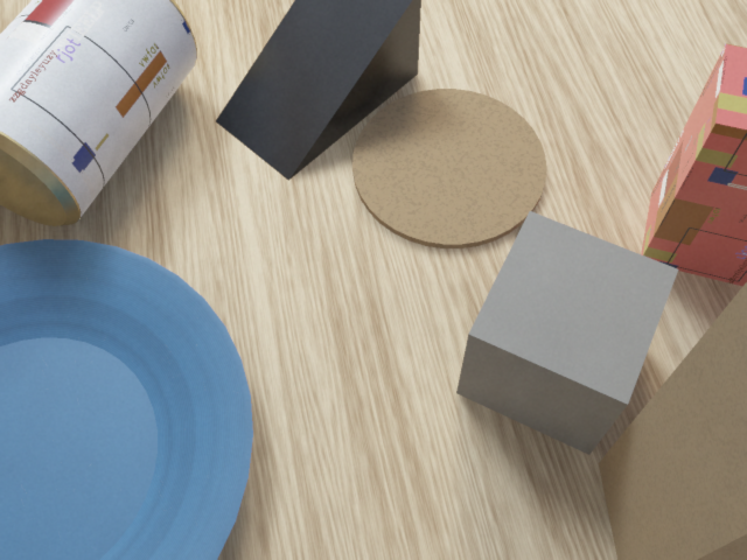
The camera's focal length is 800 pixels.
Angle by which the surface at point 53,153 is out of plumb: 35°
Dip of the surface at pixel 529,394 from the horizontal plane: 90°
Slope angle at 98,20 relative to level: 25°
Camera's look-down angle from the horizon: 61°
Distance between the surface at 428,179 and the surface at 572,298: 0.119 m
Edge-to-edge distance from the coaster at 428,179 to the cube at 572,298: 0.023 m
